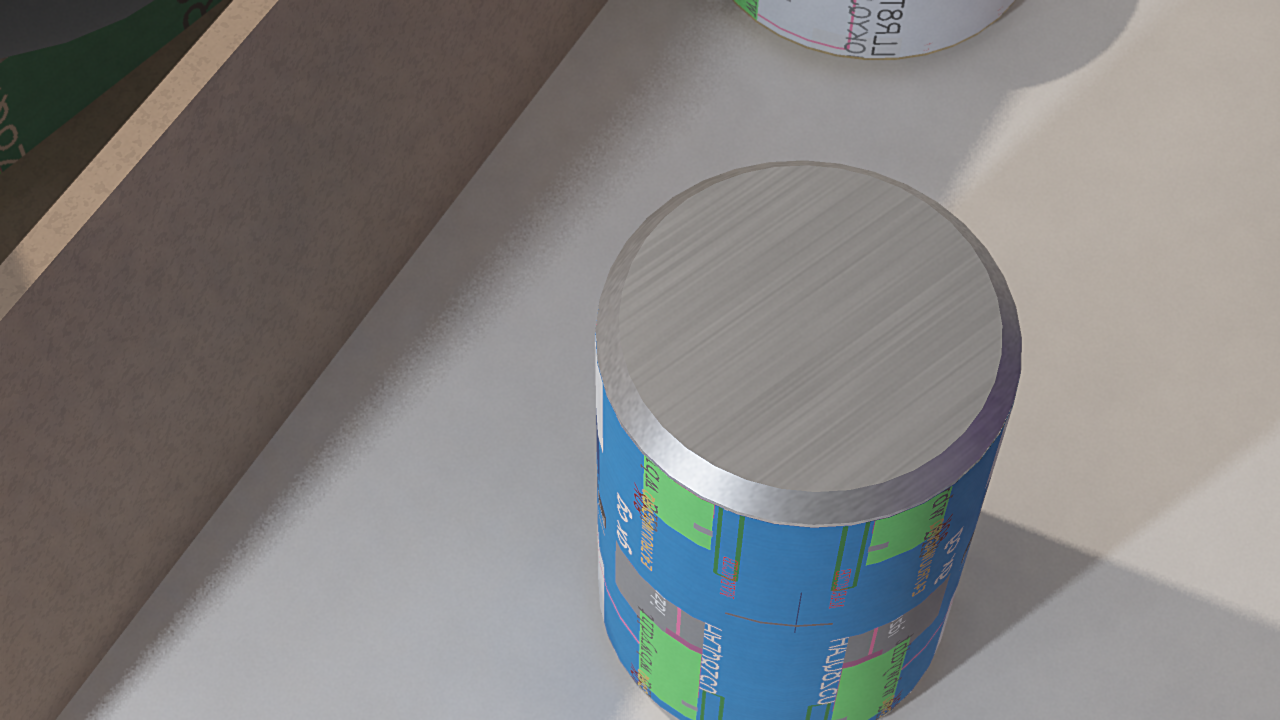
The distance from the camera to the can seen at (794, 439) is 375 mm.
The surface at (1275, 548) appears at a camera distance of 488 mm.
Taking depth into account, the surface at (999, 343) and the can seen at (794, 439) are 40 mm apart.
